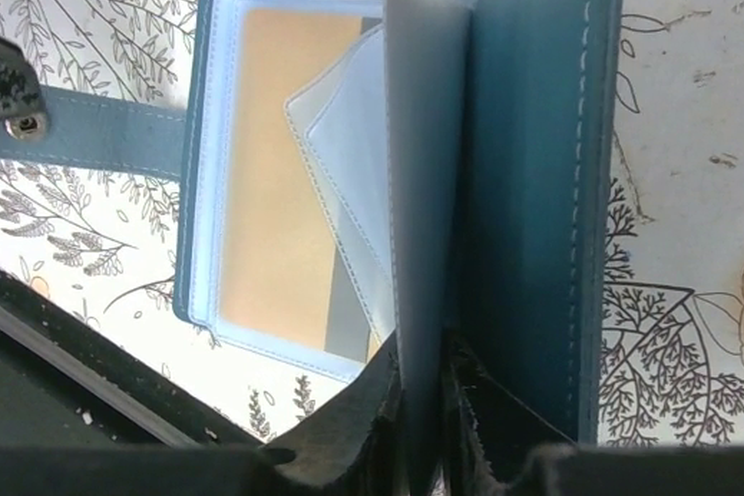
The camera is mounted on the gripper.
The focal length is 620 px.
To make space for a caption beside the yellow card at (274, 189), away from the blue strap at (103, 131), should the image be padded on the left or right edge? -> Right.
If the blue strap at (103, 131) were pushed farther away from the gripper in the camera view, which side of the gripper would it end up on, right or left? -> Left.
Measuring the gap starting at the yellow card at (274, 189) and ending at the gripper, which direction would the ruler point, from the camera's view, left or right? -> Right.
